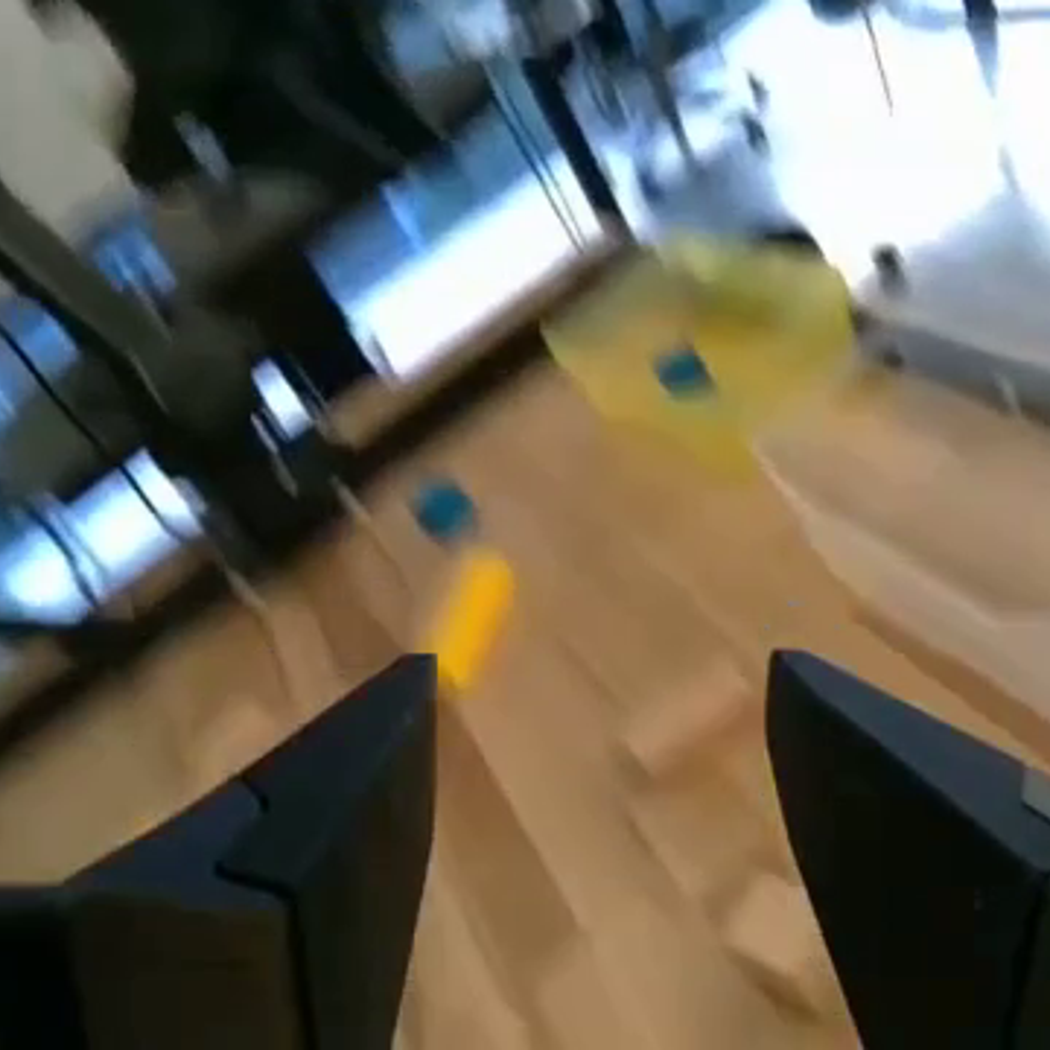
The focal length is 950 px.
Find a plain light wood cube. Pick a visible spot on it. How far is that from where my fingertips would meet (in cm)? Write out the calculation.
Where the fingertips would meet: at (613, 687), depth ≈ 10.9 cm
Plain light wood cube: at (704, 710), depth ≈ 42.6 cm
Ahead = object depth - fingertip depth = 42.6 - 10.9 = 31.7 cm
Right of the fingertips ≈ 7.2 cm
Down from the fingertips ≈ 6.4 cm
Distance = √(ahead² + right² + down²) = √(31.7² + 7.2² + 6.4²) = 33.1 cm
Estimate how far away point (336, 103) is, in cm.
42.5
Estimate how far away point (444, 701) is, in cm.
54.0
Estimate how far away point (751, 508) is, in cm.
52.9
